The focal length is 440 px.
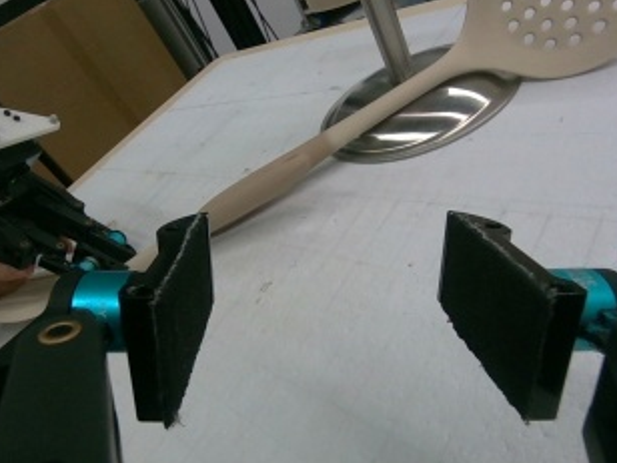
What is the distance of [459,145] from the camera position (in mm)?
263

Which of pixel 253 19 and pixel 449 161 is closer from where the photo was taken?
pixel 449 161

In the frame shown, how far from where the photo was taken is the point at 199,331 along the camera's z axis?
9.1 cm

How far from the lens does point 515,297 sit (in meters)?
0.078

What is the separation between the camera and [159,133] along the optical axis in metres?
0.554

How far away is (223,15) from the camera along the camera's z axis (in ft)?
4.709

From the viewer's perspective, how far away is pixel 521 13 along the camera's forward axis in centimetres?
27.2

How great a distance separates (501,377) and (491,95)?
0.235 metres

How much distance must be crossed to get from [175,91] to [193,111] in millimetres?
1689

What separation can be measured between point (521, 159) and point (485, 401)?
0.438 ft

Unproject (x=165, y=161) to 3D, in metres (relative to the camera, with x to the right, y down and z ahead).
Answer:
(-0.158, -0.077, 0.469)

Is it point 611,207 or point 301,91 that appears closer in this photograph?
point 611,207

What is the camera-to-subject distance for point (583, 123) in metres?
0.231

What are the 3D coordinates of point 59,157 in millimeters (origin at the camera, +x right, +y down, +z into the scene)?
(-1058, -314, 1771)

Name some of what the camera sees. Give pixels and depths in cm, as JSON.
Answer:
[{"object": "spoon", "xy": [557, 27], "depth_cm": 26.4}]

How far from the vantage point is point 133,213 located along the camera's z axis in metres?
0.408

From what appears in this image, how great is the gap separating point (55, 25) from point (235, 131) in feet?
5.661

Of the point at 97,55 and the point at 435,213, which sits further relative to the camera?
the point at 97,55
